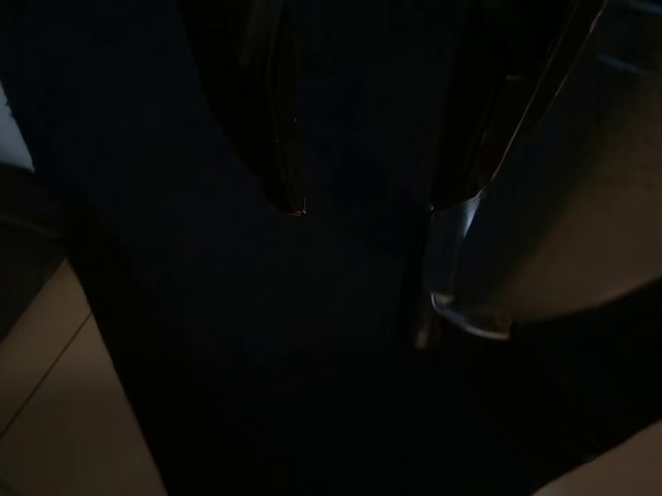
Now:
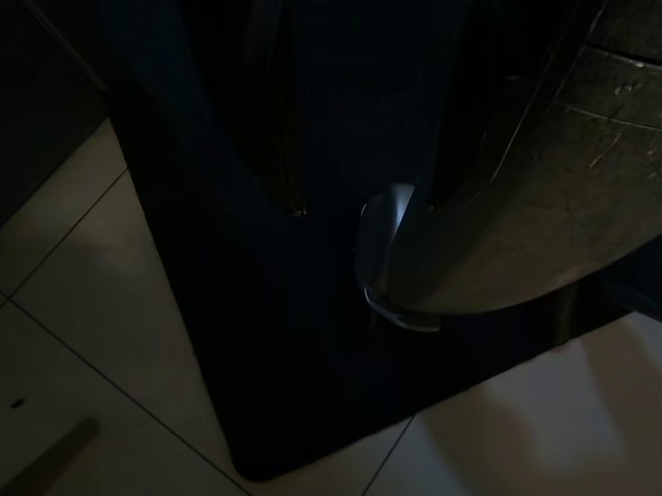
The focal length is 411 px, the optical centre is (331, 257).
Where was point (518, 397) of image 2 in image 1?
out of view
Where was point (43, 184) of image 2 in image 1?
[8, 335]
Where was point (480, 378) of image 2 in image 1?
out of view
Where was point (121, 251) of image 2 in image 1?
[92, 402]
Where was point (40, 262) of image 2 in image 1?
[11, 419]
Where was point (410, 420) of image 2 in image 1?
out of view
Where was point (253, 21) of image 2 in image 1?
on the gripper
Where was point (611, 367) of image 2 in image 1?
out of view
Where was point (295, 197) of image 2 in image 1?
on the gripper
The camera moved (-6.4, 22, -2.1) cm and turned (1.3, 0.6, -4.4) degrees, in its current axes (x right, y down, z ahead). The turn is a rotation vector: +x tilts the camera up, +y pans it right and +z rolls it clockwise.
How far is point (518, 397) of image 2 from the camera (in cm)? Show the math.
Match in image 1: out of view, so can't triangulate
Depth ≈ 58.5 cm
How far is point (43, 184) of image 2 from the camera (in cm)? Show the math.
Match in image 1: (8, 335)
Lens distortion: small
With the camera's turn undone = (8, 335) rotated by (-1.3, -0.6, 4.4) degrees = (-6, 320)
Disparity in y = 320 − 184 = 136 px
Pixels from centre = 320 − 257 = 63 px
Depth = (focal length × move down − pixels from centre × move ahead) ÷ disparity = (411 × 22 − 63 × (-2.1)) ÷ 136 = (9042 − (-132.3)) ÷ 136 = 9174.3 ÷ 136 = 67.5 cm
